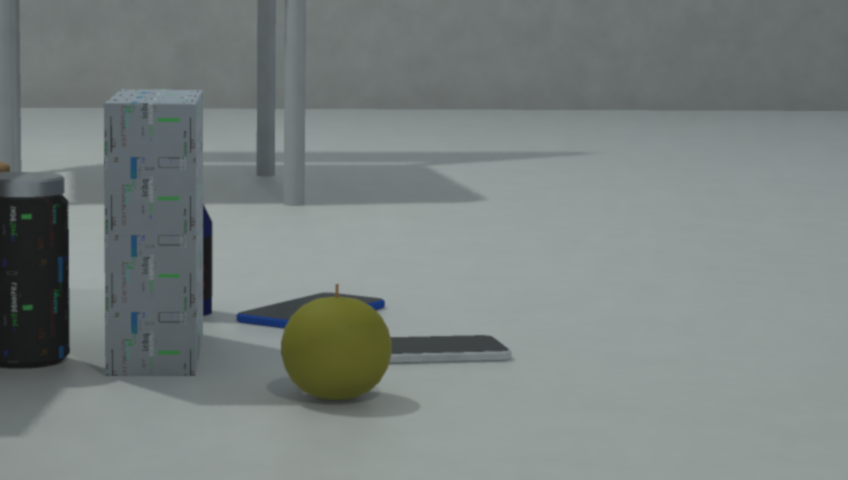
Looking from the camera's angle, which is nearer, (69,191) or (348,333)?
(348,333)

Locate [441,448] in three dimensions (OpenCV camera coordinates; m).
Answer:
(0.011, 0.137, 1.280)

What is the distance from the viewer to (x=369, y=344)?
1.392 meters

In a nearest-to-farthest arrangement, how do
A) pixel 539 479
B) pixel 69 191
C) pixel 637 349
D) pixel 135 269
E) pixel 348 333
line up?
pixel 539 479
pixel 348 333
pixel 135 269
pixel 637 349
pixel 69 191

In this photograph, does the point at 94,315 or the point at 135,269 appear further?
the point at 94,315

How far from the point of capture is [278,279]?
197.5 centimetres

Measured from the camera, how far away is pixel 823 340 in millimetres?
1688

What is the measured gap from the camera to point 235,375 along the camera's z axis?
150.1 cm

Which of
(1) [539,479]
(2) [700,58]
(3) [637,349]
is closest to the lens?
(1) [539,479]

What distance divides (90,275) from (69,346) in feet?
1.452

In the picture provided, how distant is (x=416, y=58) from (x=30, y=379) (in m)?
3.077

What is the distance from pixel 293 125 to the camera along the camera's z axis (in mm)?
2587

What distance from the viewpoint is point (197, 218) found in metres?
1.518

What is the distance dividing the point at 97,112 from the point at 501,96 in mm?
940

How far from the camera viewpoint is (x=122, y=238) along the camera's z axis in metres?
1.477

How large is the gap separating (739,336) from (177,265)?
1.689ft

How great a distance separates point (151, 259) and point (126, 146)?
88 millimetres

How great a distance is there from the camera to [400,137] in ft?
12.217

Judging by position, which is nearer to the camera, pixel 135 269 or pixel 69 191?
pixel 135 269

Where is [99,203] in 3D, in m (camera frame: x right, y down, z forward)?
(-0.431, -0.048, 2.593)

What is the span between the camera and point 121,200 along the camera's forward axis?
1473 mm

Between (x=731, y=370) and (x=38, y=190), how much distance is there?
0.561 meters

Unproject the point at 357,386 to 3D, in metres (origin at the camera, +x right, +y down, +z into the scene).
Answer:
(-0.048, 0.105, 1.397)
